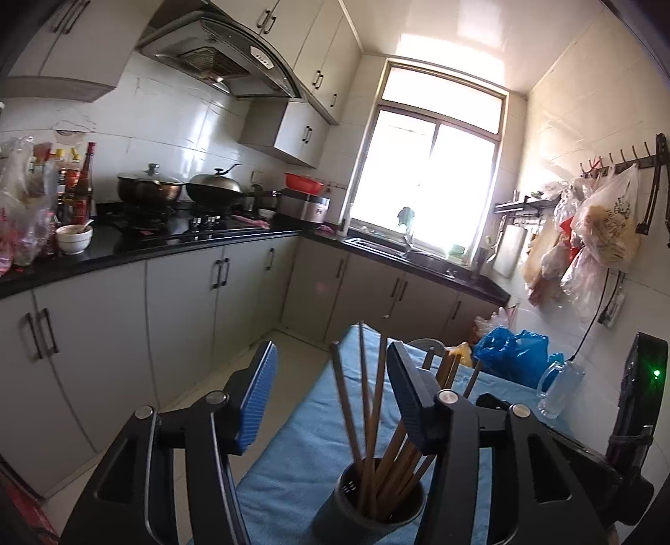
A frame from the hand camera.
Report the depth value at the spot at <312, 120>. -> 167.5 cm.
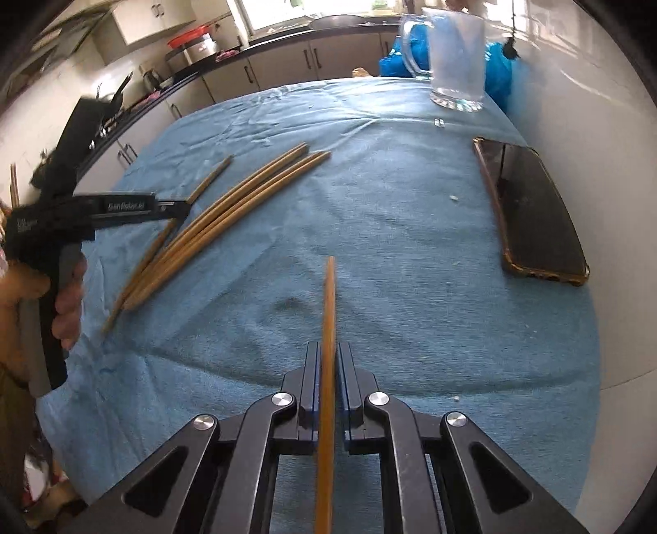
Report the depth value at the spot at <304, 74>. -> 102.3 cm.
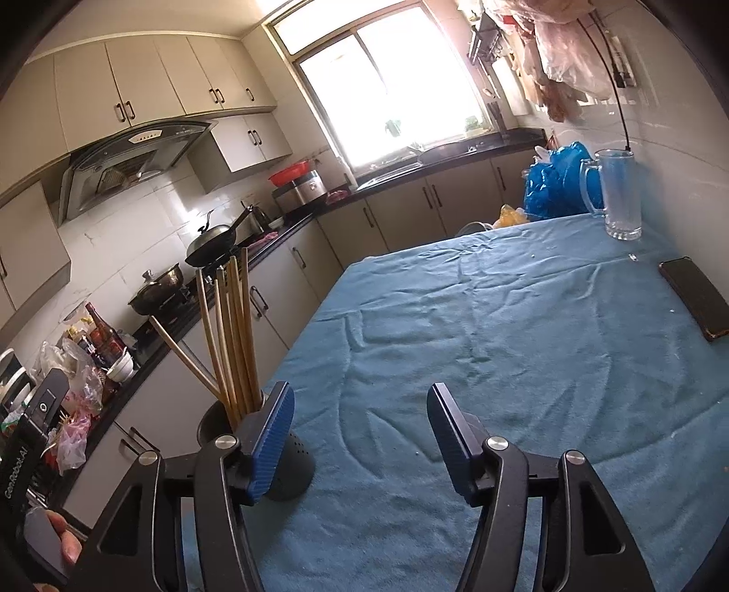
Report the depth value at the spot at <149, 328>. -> 111.4 cm.
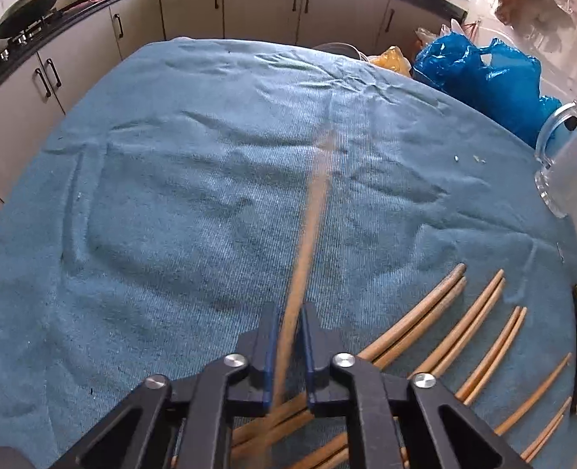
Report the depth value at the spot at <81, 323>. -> 10.8 cm.
